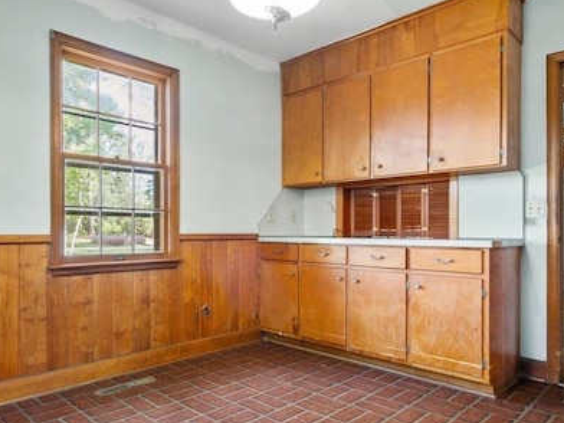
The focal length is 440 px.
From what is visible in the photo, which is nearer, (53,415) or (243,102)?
(53,415)

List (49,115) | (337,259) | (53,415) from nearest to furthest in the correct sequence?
(53,415) → (49,115) → (337,259)

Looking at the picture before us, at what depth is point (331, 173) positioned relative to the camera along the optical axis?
3.98 meters

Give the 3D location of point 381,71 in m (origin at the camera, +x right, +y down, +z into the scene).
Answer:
(0.78, -1.11, 3.67)

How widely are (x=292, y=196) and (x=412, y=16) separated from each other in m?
1.86

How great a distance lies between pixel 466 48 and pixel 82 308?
316 centimetres

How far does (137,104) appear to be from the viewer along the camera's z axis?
3.28m

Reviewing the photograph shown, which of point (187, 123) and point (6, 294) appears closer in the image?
point (6, 294)

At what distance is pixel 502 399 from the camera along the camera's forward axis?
2.77 metres

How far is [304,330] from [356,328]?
0.51 m

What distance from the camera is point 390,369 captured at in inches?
128

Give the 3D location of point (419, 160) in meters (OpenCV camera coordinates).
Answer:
(1.01, -0.38, 3.46)

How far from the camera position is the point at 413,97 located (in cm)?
349

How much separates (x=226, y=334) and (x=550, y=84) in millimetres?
3006

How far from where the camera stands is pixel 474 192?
351 centimetres

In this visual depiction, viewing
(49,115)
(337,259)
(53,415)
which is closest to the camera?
(53,415)

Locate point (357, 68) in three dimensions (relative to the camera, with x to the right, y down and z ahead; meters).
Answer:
(0.61, -1.18, 3.82)

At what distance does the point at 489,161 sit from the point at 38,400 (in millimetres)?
3266

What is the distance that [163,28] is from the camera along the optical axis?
3.39m

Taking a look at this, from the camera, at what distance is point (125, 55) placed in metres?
3.15

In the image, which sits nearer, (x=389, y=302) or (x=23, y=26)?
(x=23, y=26)

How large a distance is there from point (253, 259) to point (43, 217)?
190 centimetres

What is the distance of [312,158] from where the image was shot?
412cm
